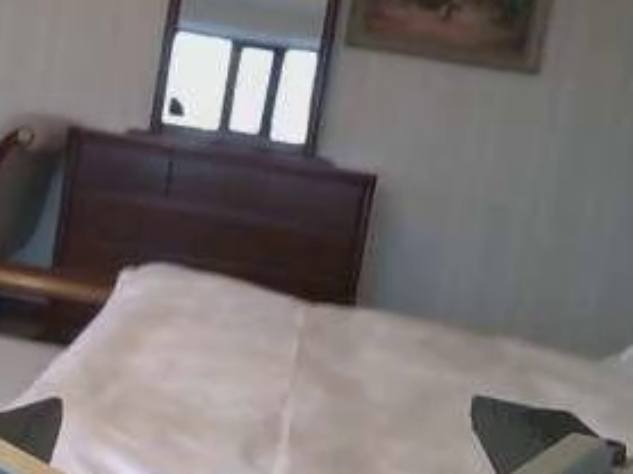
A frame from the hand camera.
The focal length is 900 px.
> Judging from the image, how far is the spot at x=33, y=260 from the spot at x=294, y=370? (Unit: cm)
275
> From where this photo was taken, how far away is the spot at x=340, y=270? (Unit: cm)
338
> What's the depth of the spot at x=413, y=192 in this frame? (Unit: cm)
383
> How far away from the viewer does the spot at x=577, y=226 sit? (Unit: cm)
386
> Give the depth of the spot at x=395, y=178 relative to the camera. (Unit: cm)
382
